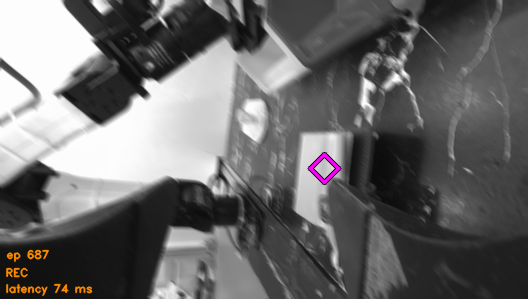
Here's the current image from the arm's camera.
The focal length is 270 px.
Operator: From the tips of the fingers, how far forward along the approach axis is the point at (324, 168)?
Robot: roughly 3.1 inches
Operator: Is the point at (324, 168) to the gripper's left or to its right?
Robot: right
